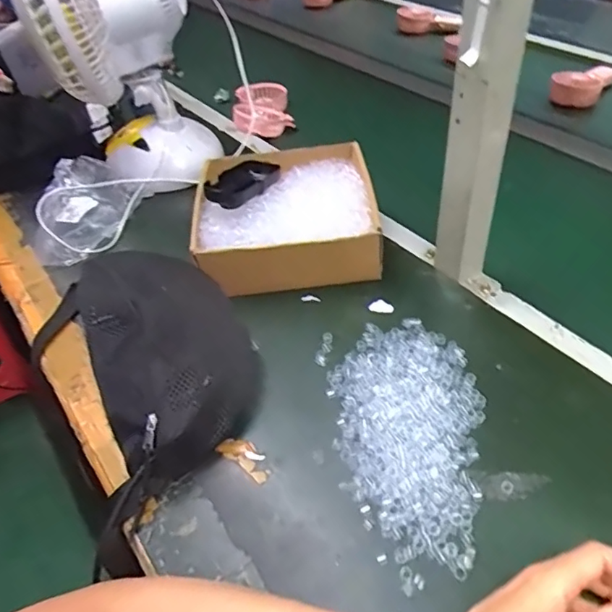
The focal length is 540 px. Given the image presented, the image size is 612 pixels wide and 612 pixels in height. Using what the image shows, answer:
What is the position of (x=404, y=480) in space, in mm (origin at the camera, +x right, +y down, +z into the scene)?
(79, 138, 424)

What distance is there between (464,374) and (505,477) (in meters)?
0.103

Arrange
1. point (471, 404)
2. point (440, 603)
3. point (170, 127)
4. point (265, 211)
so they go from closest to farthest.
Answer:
1. point (440, 603)
2. point (471, 404)
3. point (265, 211)
4. point (170, 127)

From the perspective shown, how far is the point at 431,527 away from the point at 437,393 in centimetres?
11.7

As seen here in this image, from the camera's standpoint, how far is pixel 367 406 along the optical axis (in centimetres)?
47.7

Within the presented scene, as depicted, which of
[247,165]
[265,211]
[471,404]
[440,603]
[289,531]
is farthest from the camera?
[247,165]

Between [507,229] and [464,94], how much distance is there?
0.295m

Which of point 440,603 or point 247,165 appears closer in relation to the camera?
point 440,603

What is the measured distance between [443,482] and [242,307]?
0.288 m

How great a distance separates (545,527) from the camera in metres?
0.403

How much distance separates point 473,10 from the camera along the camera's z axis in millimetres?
426

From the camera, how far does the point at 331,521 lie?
41.9 cm

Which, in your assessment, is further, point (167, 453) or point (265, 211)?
point (265, 211)

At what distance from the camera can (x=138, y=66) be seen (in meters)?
0.717

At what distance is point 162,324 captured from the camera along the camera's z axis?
50.6 centimetres

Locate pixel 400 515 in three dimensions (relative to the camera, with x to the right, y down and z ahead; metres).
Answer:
(0.073, 0.160, 0.410)

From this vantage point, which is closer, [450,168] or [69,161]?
[450,168]

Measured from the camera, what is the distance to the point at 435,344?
20.55 inches

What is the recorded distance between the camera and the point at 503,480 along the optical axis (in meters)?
0.426

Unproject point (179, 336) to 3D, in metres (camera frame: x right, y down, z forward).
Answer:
(-0.115, 0.027, 0.499)

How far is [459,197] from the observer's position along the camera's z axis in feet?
1.738

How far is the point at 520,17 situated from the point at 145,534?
51.2 cm

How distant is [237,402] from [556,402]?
28.3cm
